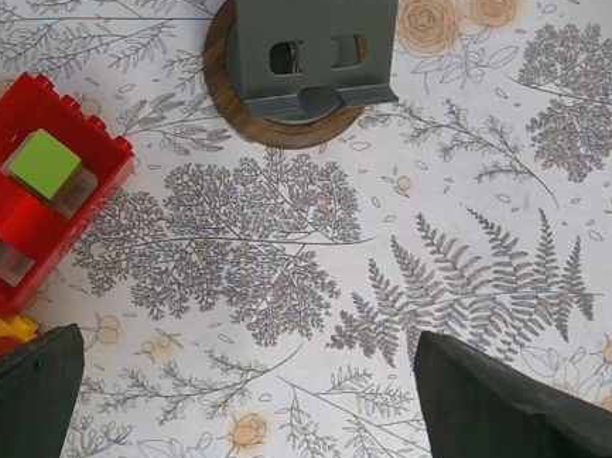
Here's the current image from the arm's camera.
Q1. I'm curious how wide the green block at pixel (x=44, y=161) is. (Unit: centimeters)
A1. 3.0 cm

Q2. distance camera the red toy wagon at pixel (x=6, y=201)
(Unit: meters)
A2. 0.294 m

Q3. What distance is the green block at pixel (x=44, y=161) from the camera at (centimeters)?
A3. 29.2 cm

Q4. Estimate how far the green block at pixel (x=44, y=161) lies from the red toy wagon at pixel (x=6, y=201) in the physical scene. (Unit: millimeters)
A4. 27 mm

